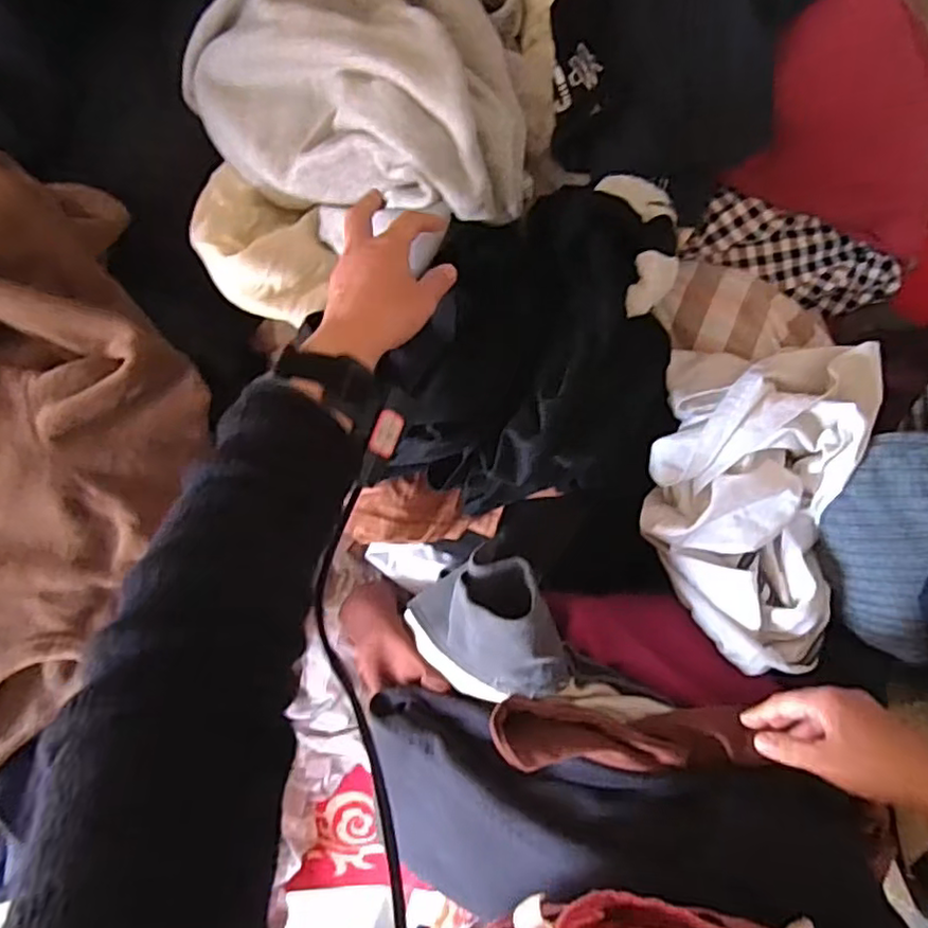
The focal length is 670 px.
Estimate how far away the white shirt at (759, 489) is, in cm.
64.3
